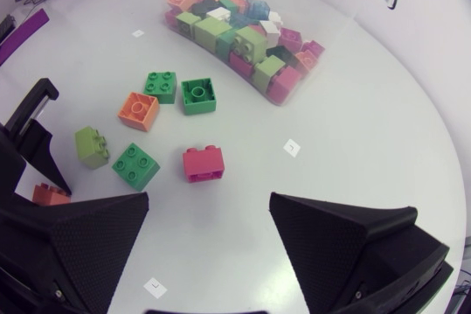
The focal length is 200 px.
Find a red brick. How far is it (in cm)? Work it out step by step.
Pixel: (204, 163)
Edges: (183, 166), (223, 160)
Span in the image = √((223 − 183)² + (166 − 160)²) = 40 px
Physical span ≈ 3.2 cm
Distance from the camera = focal length × physical span ÷ span in the image = 200 × 3.2 ÷ 40 = 16.0 cm
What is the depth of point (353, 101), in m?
0.230
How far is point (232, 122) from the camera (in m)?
0.208
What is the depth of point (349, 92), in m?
0.236
